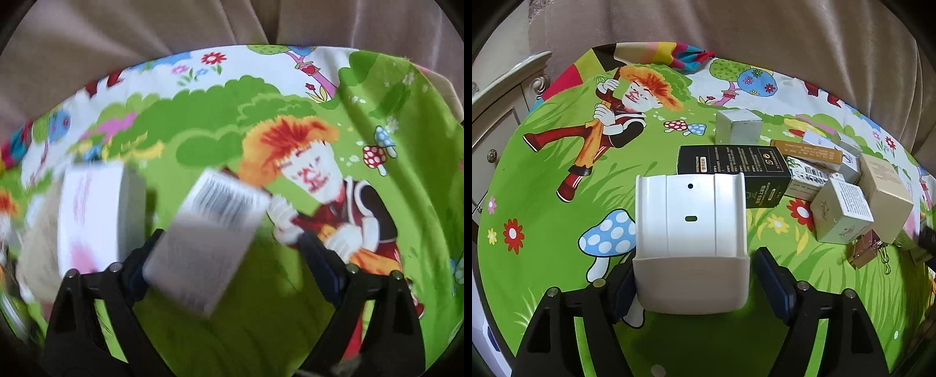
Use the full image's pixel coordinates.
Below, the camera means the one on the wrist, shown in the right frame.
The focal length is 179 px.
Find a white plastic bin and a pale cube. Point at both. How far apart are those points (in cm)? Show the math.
White plastic bin: at (690, 232), depth ≈ 8.9 cm
Pale cube: at (737, 128), depth ≈ 16.3 cm
Difference in the image plane ≈ 9.6 cm
Depth difference = 16.3 - 8.9 = 7.4 cm
Total distance = sqrt(difference in the image plane^2 + depth difference^2) = sqrt(9.6^2 + 7.4^2) = 12.1 cm
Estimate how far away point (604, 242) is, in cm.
12.4
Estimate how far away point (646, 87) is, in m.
0.246
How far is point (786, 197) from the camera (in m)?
0.158
